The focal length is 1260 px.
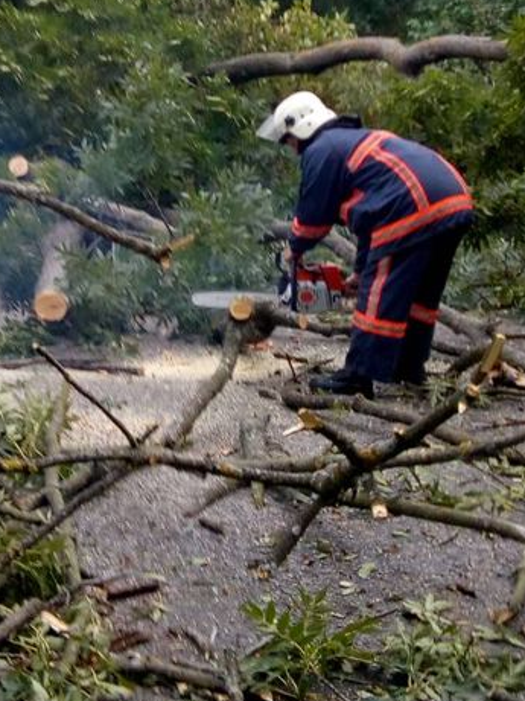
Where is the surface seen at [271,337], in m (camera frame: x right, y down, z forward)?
(0.04, -0.06, 5.89)

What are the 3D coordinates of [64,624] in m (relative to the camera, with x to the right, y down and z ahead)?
(-0.42, 0.58, 2.73)

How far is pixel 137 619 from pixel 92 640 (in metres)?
0.31

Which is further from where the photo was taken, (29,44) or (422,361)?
(29,44)

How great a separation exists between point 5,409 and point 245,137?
168 inches

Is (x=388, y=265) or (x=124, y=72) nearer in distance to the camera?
(x=388, y=265)

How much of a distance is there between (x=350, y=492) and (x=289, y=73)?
5.41 m

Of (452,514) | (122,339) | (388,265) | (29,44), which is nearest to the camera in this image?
(452,514)

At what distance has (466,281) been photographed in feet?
21.3

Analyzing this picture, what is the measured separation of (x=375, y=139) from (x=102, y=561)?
229 centimetres

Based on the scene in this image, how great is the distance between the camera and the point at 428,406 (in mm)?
4772

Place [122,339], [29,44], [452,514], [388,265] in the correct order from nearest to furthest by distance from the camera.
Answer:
[452,514]
[388,265]
[122,339]
[29,44]

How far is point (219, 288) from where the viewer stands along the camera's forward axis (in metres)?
5.99

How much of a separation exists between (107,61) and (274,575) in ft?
15.2

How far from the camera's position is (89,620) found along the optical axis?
8.95 feet

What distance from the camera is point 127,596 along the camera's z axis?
9.93ft

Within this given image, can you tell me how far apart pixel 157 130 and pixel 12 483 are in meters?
3.75

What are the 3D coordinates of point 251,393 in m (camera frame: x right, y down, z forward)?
(-0.04, 0.17, 4.97)

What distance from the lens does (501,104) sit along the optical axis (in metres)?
5.70

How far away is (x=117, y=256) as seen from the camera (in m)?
5.87

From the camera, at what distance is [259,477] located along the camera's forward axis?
9.47ft

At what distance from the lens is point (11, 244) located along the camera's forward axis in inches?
250

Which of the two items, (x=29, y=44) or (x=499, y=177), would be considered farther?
(x=29, y=44)
